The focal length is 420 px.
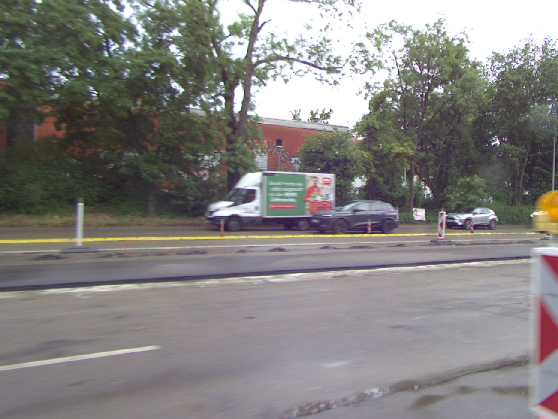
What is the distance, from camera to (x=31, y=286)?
7538 mm

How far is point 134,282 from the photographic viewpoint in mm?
8008

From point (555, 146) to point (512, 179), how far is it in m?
6.24

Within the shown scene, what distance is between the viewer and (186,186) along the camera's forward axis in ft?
75.8

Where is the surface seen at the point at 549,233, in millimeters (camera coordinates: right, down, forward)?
(13842, 1185, 20189)

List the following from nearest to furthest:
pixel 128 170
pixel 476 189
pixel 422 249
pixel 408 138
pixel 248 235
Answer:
pixel 422 249 → pixel 248 235 → pixel 128 170 → pixel 408 138 → pixel 476 189

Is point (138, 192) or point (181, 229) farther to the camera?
point (138, 192)

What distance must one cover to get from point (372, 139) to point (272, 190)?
12.1 m

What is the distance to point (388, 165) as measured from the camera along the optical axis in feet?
99.1

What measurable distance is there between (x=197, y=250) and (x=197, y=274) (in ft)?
9.68

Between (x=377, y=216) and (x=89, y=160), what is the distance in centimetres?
1558

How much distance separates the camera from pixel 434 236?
56.8 ft

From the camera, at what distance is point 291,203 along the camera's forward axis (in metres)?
22.0

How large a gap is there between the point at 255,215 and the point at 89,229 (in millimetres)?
7217

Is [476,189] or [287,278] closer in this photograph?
[287,278]

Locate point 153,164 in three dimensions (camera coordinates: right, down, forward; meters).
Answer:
(-6.14, -2.14, 21.88)

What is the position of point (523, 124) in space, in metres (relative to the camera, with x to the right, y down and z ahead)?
(20.30, -6.79, 32.99)

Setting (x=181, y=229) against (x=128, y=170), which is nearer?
(x=181, y=229)

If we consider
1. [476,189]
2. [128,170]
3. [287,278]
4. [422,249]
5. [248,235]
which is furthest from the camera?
[476,189]

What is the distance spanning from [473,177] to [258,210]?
19.2 metres

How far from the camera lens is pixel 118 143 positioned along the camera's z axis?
25120mm

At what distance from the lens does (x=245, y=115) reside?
981 inches

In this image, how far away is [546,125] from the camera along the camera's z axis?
3767cm
